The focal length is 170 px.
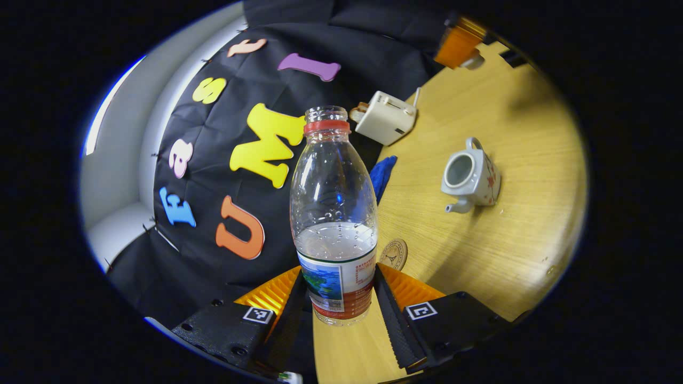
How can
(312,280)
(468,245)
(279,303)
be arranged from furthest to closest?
(468,245) → (312,280) → (279,303)

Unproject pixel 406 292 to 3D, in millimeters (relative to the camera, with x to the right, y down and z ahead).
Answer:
(41, 69, 85)

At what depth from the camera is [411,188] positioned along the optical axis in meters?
0.36

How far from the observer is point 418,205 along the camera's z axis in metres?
0.31

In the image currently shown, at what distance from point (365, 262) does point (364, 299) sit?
4.6 centimetres

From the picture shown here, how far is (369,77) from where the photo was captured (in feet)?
1.91

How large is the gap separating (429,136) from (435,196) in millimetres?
189

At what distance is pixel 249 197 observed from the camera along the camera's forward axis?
0.64m

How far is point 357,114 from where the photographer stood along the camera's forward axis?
497mm

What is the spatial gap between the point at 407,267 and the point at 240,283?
821 millimetres

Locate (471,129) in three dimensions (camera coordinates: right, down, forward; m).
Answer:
(0.229, -0.132, 0.211)

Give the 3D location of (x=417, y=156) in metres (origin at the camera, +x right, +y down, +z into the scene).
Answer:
(0.188, -0.109, 0.381)

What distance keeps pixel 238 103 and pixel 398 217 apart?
2.695 feet

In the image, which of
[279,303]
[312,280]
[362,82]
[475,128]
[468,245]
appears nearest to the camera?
[279,303]

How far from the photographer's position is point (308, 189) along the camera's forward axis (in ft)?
0.31

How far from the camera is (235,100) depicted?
0.56m

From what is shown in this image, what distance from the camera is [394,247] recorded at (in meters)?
0.32

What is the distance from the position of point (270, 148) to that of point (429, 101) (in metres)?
0.60

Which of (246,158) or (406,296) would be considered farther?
(246,158)

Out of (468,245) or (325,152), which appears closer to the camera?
(325,152)

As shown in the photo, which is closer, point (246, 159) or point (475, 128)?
point (475, 128)

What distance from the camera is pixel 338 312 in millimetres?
105

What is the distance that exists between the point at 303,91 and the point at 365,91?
257mm
